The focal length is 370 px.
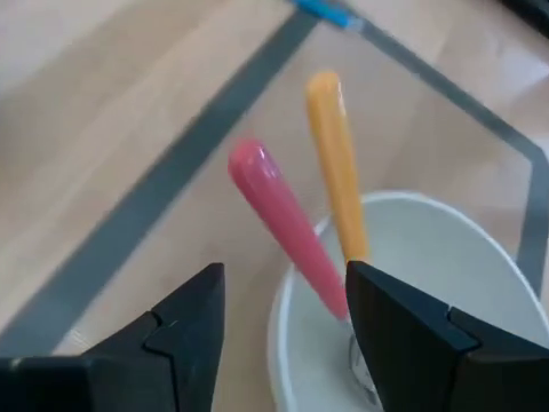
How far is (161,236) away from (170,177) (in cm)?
3.9

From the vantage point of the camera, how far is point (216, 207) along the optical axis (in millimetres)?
231

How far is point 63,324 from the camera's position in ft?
0.577

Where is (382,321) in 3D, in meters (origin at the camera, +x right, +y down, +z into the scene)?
(0.024, 0.026, 0.085)

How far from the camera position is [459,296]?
22.1cm

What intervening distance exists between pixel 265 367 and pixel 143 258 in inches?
3.61

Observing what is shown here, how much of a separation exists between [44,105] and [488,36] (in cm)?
46.4

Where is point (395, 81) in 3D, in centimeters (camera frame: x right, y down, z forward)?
(10.9, -11.3, 34.5)

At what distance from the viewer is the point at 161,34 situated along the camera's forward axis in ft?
0.883

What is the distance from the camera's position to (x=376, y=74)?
33.9cm

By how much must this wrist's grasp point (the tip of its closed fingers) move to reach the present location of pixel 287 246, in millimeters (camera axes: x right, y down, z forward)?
(2, -5, 31)

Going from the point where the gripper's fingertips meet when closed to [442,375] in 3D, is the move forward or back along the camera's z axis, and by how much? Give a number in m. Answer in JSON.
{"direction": "back", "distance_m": 0.045}

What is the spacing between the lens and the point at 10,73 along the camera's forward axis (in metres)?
0.215

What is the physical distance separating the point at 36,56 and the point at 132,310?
6.81 inches

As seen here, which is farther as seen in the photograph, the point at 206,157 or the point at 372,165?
the point at 372,165

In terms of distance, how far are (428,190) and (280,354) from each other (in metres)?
0.217

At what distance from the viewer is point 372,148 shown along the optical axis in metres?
0.302

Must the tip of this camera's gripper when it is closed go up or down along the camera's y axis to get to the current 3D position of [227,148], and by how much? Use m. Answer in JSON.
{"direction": "up", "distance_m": 0.059}

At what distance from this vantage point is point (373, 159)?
0.297m

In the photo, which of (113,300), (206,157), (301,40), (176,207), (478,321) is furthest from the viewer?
(301,40)

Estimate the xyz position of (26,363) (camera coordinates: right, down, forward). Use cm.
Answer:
(-2.4, 1.5, 3.4)

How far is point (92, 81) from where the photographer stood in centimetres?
23.3

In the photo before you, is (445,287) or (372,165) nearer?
(445,287)

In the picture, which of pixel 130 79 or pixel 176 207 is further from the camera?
pixel 130 79

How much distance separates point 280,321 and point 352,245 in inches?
2.02

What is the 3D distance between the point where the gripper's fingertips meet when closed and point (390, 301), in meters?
0.036

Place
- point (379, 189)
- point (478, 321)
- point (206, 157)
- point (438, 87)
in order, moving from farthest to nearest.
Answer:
point (438, 87)
point (379, 189)
point (206, 157)
point (478, 321)
